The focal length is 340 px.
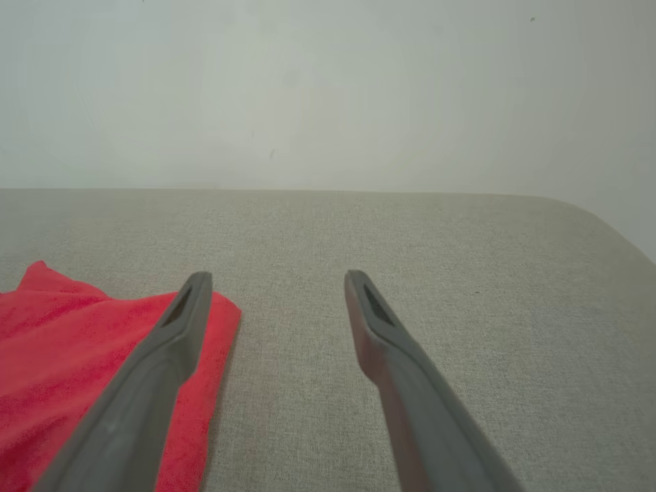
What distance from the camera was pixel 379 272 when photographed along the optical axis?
306 millimetres

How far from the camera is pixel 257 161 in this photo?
0.595 meters

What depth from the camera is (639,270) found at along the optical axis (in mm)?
342

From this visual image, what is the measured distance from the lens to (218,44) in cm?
49.5

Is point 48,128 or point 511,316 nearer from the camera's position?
point 511,316

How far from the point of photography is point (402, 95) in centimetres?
53.1

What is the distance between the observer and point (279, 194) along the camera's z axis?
0.444m

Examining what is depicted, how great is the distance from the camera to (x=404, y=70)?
0.511 meters

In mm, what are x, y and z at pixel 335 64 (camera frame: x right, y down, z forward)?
(11, -274, 509)

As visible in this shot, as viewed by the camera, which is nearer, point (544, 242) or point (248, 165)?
point (544, 242)

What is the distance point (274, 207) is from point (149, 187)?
36.5cm

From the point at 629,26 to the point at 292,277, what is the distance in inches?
22.48

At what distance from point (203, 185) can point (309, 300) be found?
44.4cm

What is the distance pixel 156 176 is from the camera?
24.29 inches

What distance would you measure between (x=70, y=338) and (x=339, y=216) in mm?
280

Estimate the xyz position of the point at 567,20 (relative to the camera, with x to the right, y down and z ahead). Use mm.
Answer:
(321, -303, 472)

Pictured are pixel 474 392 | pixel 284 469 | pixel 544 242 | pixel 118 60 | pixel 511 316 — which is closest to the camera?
pixel 284 469

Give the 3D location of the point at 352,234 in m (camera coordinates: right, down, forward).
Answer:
(0.024, -0.012, 0.358)

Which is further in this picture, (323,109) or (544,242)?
(323,109)

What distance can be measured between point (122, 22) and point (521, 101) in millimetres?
621

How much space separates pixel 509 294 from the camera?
0.966 ft

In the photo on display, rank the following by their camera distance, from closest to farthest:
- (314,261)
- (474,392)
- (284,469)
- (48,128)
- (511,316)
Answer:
(284,469) → (474,392) → (511,316) → (314,261) → (48,128)

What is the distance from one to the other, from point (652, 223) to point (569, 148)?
222 millimetres
